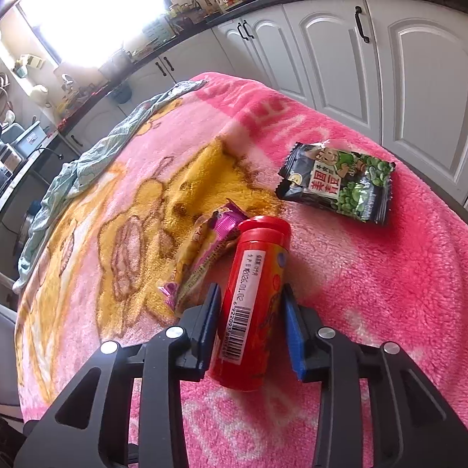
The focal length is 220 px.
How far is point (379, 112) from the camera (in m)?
0.587
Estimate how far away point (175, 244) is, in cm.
17.5
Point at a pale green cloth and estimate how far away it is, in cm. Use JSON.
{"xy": [83, 169], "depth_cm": 36.2}
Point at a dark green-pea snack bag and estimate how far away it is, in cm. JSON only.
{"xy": [339, 182], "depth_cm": 13.1}
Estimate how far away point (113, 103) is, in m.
1.070
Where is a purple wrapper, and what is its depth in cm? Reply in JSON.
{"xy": [204, 259], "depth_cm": 13.8}
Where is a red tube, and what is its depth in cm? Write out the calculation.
Position in the image: (254, 302)
Edges: (223, 297), (277, 308)
Apparent span = √((277 − 223)² + (308 − 297)²) = 55 px
Physical span ≈ 2.7 cm
Distance from the camera = focal length × physical span / apparent span = 220 × 2.7 / 55 = 10.8 cm
